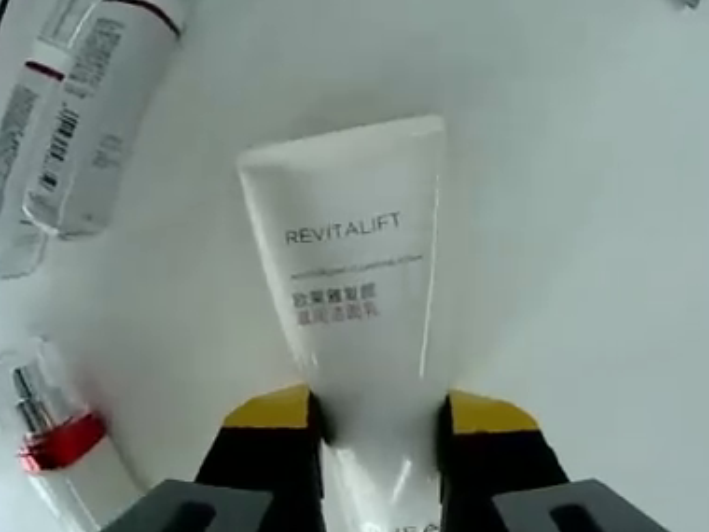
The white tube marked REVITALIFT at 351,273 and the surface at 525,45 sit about 10 centimeters from each other.
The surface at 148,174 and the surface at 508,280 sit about 14 centimeters from each other.
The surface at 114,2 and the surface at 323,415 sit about 15 centimeters from each other.
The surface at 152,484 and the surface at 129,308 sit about 9 centimeters from each other.
